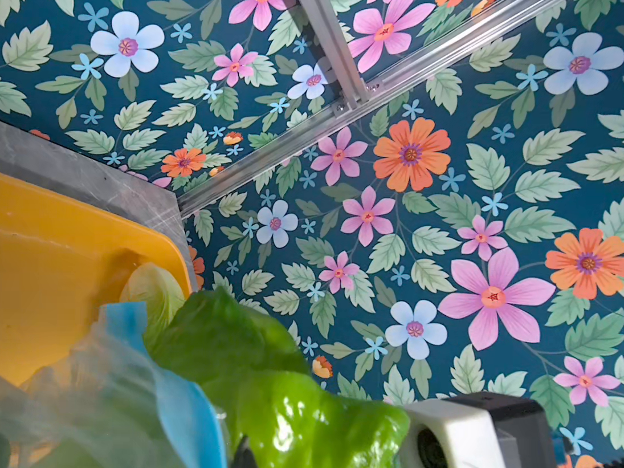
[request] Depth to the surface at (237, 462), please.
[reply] 8.2 centimeters.
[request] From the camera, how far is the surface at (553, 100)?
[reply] 65.6 centimeters.
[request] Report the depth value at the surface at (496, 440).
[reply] 14.4 centimeters.
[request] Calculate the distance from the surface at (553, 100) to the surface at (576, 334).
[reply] 32.1 centimeters.
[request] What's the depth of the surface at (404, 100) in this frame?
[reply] 72.4 centimeters.
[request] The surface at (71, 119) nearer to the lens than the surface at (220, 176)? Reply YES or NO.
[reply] YES.
